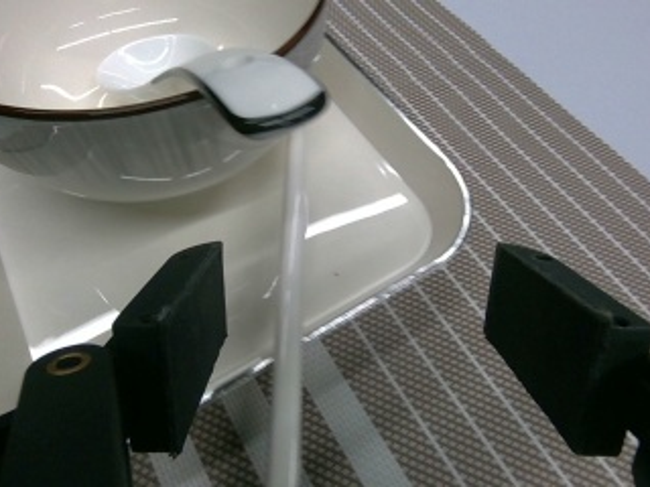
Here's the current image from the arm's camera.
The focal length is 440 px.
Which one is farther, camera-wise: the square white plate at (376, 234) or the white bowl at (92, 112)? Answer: the square white plate
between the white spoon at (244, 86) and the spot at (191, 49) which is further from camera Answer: the spot at (191, 49)
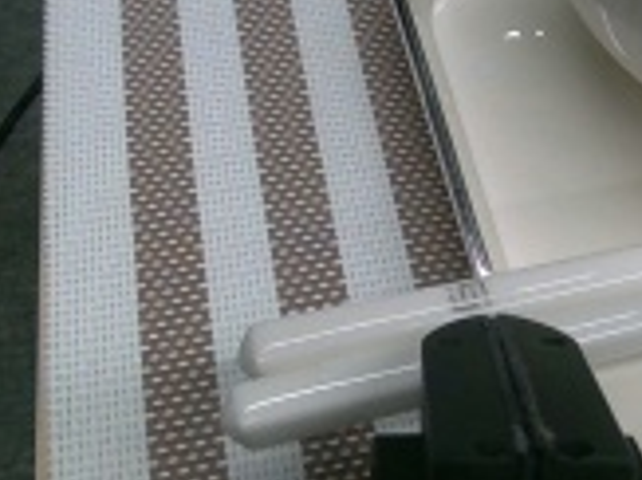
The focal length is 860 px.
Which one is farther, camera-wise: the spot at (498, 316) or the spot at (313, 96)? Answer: the spot at (313, 96)
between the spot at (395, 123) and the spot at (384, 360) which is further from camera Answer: the spot at (395, 123)
